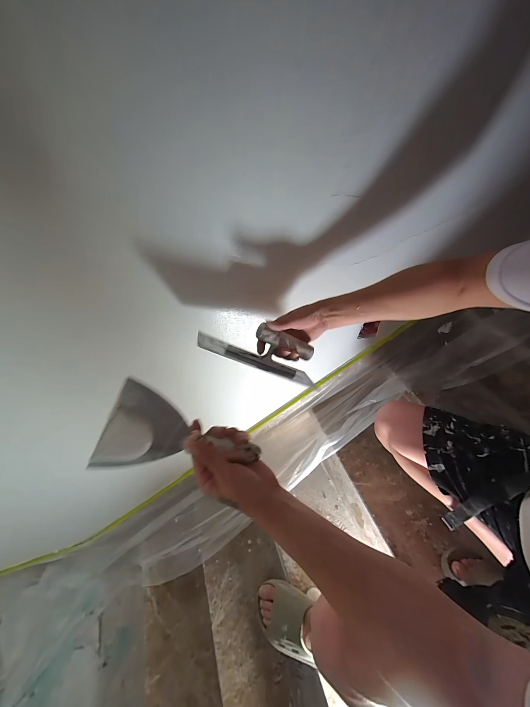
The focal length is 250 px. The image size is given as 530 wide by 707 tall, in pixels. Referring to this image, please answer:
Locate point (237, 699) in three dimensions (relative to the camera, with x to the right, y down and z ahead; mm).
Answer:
(-72, 901, 652)

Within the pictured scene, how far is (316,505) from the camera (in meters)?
0.825

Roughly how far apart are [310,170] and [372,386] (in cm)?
64.4

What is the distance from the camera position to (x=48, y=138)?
0.925 feet

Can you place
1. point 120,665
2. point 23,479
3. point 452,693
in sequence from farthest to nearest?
point 120,665, point 23,479, point 452,693

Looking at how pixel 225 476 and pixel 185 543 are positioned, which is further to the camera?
pixel 185 543

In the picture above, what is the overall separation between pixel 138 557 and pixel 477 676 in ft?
3.947

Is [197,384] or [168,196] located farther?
[197,384]

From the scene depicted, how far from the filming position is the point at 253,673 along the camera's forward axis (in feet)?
2.242

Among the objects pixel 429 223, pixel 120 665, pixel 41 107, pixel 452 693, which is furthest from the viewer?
pixel 120 665

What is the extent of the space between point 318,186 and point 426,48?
0.671 feet

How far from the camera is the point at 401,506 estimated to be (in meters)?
0.679

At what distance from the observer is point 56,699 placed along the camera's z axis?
845 millimetres

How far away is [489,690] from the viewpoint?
19.1cm

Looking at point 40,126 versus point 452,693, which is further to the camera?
point 40,126

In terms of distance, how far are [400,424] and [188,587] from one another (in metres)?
0.974

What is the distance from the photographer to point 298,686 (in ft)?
2.190

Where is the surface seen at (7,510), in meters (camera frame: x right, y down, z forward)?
(-0.808, 0.493, 0.784)

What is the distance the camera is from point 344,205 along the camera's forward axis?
46.7 cm

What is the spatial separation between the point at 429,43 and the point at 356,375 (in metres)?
0.698

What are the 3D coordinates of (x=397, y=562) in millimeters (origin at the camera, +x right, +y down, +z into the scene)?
(143, 227, 272)

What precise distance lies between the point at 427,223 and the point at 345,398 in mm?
534

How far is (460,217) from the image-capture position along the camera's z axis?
1.907ft
